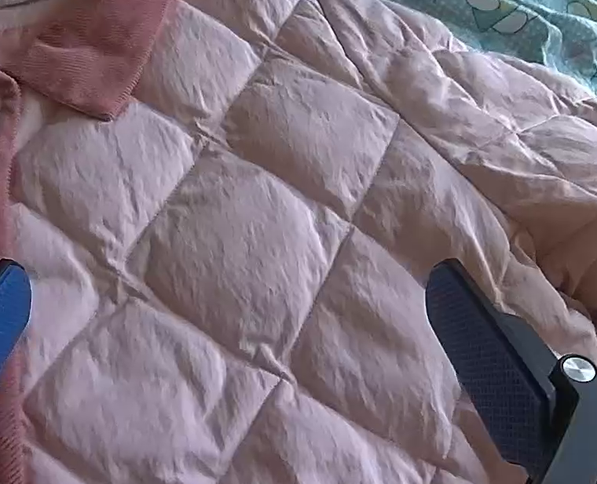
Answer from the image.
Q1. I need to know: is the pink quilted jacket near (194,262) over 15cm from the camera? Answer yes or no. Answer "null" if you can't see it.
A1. Yes.

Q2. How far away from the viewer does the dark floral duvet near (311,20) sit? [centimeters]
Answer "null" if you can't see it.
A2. null

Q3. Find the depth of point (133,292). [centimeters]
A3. 17.3

